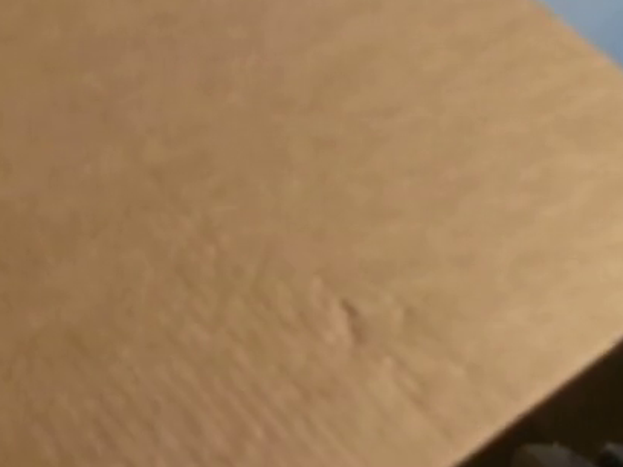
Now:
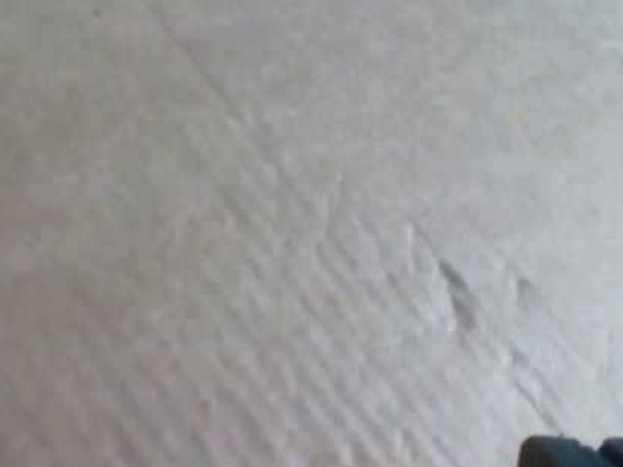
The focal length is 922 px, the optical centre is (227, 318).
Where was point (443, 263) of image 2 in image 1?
[343, 300]
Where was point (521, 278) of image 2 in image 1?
[407, 307]
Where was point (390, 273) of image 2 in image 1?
[299, 311]
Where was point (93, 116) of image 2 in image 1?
[85, 227]
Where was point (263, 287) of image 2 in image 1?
[202, 328]
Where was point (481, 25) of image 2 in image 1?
[387, 125]
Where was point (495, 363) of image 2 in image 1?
[380, 368]
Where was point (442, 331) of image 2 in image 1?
[338, 348]
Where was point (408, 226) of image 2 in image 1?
[316, 277]
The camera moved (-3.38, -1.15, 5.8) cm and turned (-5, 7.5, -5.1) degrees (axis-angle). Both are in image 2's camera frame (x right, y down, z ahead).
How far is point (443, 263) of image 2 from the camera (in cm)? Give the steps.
In image 1: (343, 300)
Lens distortion: small
With the camera's turn undone = (343, 300) rotated by (5, -7.5, 5.1) degrees = (227, 225)
Parallax in x = 227 - 443 = -216 px
Pixels from centre = 227 - 227 = 0 px
Depth = (focal length * move right - pixels from centre * move ahead) / parallax = (922 * (-3.38) - 0 * 5.8) / (-216) = (-3116.36 - 0) / (-216) = -3116.36 / (-216) = 14.4 cm
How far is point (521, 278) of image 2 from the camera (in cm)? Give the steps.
In image 1: (407, 307)
Lens distortion: small
With the camera's turn undone = (407, 307) rotated by (5, -7.5, 5.1) degrees = (289, 238)
Parallax in x = 289 - 521 = -232 px
Pixels from centre = 289 - 227 = 62 px
Depth = (focal length * move right - pixels from centre * move ahead) / parallax = (922 * (-3.38) - 62 * 5.8) / (-232) = (-3116.36 - 359.6) / (-232) = -3475.96 / (-232) = 15.0 cm
